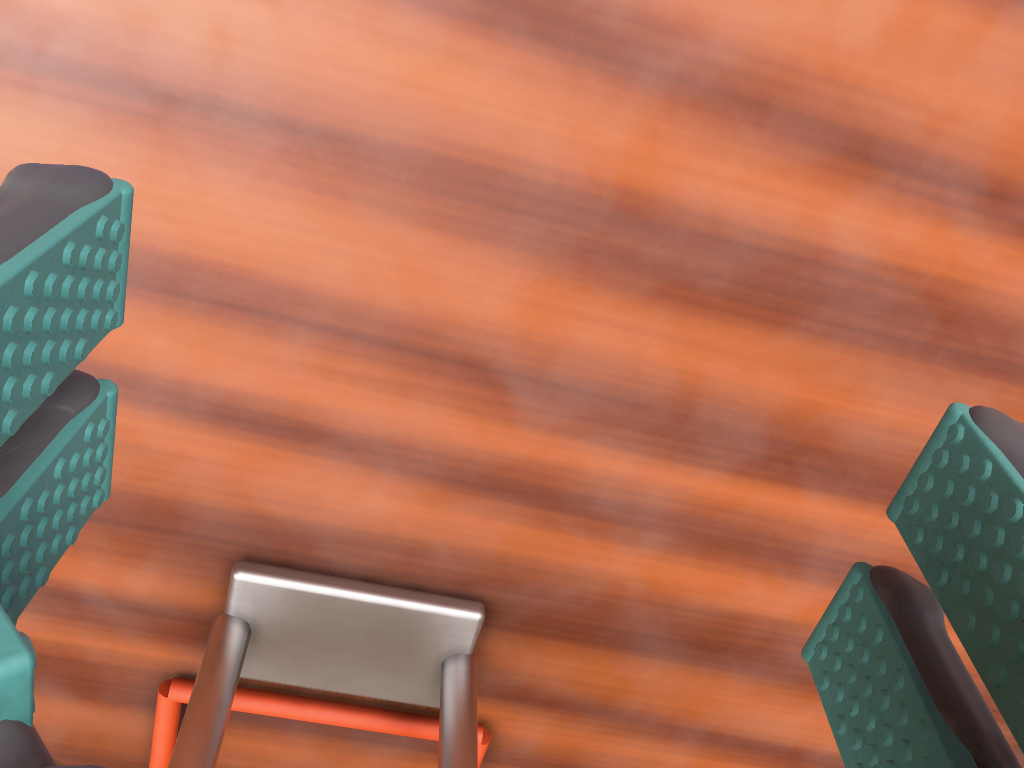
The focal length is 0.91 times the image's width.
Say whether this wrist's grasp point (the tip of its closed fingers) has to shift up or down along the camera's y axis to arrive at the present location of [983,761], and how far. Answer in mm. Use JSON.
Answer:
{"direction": "down", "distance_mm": 37}

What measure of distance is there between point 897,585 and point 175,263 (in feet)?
0.972

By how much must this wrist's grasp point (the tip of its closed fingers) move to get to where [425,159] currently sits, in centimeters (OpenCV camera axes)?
(-3.2, -9.1, 20.4)

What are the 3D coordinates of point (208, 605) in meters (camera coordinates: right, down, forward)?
(-0.146, 0.106, 0.449)

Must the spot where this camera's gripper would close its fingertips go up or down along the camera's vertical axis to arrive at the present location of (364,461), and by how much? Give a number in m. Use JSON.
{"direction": "down", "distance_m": 0.025}

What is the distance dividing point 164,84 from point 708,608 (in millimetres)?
335

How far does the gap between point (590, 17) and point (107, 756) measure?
44.6 cm

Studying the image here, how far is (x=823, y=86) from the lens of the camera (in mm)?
331

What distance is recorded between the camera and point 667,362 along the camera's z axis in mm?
388

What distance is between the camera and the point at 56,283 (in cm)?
10.1

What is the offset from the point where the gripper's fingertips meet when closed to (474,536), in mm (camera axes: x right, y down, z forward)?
(-18, 61, 297)

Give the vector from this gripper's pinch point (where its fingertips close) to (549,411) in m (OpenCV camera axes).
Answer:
(0.016, 0.002, 0.263)

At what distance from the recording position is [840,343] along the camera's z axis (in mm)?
386

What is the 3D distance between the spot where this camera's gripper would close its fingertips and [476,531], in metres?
0.302

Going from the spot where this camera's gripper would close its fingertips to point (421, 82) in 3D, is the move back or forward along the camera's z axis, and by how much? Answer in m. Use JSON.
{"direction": "forward", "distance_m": 0.190}

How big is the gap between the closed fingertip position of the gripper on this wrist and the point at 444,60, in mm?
223

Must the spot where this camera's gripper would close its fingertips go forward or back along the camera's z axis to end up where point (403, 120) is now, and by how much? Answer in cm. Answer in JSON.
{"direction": "forward", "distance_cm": 19.6}

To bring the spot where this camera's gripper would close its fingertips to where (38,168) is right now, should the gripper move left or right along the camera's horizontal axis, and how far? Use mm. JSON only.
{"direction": "left", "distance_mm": 56}

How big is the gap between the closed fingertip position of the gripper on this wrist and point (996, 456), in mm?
64

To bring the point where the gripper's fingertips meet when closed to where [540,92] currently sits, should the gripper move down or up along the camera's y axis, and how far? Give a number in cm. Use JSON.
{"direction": "up", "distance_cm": 11.2}
